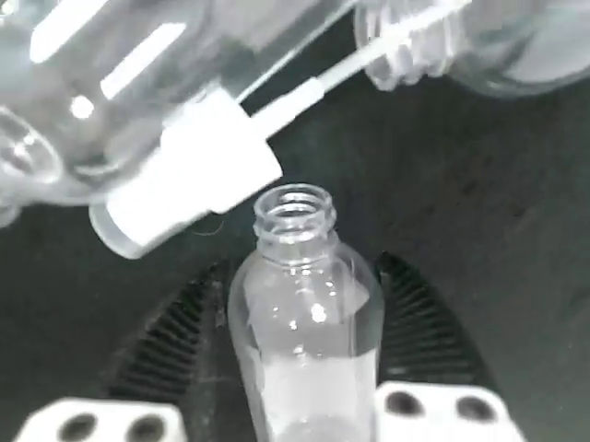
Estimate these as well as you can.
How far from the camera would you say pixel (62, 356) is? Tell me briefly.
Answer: Roughly 12.4cm.
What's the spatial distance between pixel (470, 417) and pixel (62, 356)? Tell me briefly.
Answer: The distance is about 11.1cm.
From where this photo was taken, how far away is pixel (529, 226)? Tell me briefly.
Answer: Maybe 15.3cm.
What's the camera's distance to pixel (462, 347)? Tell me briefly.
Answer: The depth is 9.2cm.
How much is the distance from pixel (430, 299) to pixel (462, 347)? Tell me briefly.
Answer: Around 1.7cm, point to point.
